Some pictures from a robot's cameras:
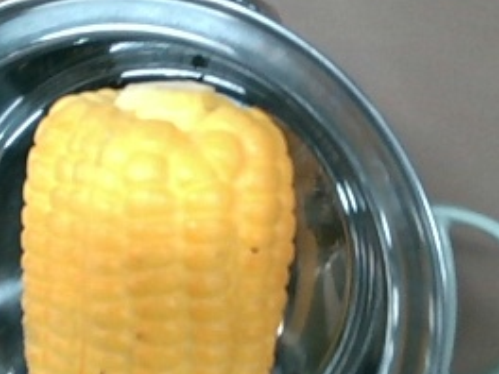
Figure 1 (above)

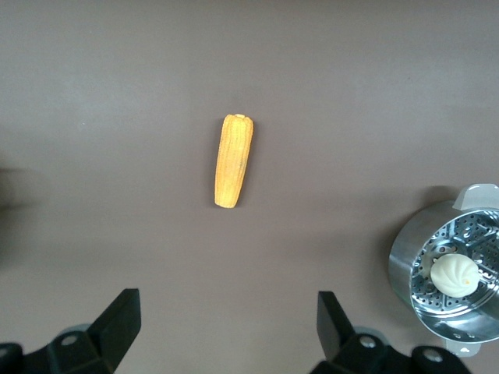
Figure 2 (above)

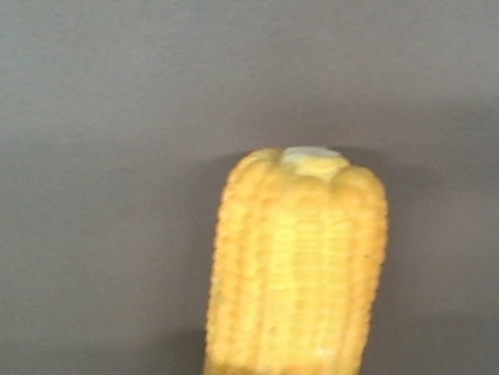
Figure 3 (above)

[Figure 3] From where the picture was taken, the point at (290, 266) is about 147 mm away.
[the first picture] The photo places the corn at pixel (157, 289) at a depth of 116 mm.
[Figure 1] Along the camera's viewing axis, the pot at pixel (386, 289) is 275 mm out.
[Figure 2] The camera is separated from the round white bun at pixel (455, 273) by 535 mm.
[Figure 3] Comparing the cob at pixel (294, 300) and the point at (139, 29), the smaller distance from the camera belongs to the cob at pixel (294, 300).
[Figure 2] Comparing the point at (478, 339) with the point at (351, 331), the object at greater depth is the point at (478, 339).
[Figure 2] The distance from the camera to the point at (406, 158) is 539 mm.
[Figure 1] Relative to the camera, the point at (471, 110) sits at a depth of 384 mm.
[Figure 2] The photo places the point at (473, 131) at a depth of 535 mm.
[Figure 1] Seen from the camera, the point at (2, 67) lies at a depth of 270 mm.
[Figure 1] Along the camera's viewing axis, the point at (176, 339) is 118 mm out.
